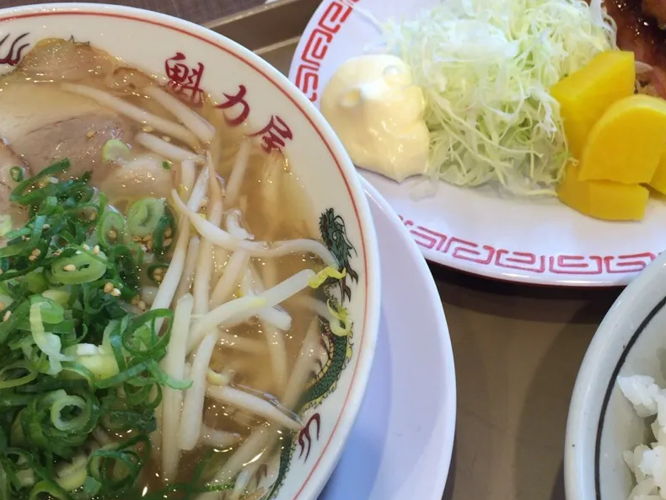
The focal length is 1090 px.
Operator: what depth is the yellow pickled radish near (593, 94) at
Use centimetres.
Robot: 38.8
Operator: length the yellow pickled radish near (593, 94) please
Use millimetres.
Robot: 38
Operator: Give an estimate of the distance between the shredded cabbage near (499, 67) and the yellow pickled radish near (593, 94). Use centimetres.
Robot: 3.8
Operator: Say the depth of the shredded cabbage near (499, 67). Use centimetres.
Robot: 40.6
